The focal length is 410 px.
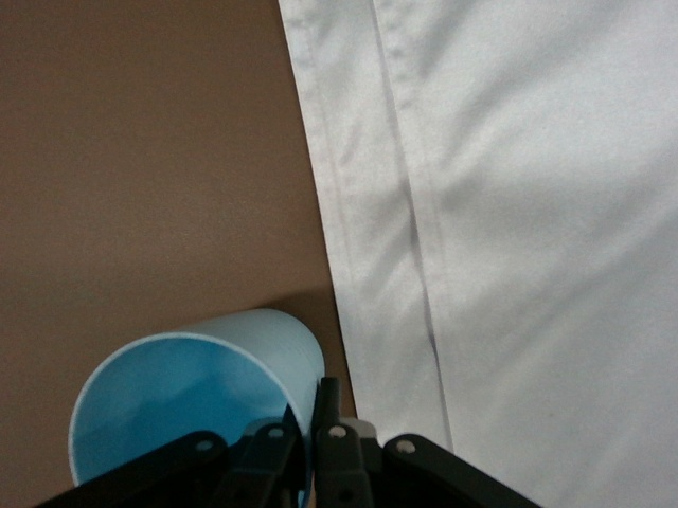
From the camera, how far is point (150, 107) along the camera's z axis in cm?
19.2

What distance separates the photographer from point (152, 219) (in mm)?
197

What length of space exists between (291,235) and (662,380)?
0.630 ft

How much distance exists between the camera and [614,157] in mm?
187

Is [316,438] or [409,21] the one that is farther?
[409,21]

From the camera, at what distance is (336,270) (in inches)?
7.73

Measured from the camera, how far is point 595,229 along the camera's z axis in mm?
191

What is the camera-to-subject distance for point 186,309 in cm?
20.1

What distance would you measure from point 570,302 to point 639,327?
3.6 cm

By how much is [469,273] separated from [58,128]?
20.7cm

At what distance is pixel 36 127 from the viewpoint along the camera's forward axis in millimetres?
194

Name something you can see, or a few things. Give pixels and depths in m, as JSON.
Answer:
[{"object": "cloth", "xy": [531, 213], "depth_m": 0.191}, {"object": "blue cup", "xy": [196, 409], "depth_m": 0.184}]

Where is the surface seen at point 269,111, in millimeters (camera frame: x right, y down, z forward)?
(-34, -69, 191)

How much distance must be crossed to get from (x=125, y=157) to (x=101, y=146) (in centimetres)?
1.3

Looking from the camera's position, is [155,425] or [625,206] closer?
[155,425]

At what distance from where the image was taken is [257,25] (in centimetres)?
18.7

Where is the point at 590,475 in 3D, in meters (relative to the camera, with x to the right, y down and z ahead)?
(0.124, 0.108, 0.202)

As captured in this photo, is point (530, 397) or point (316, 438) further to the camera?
point (530, 397)
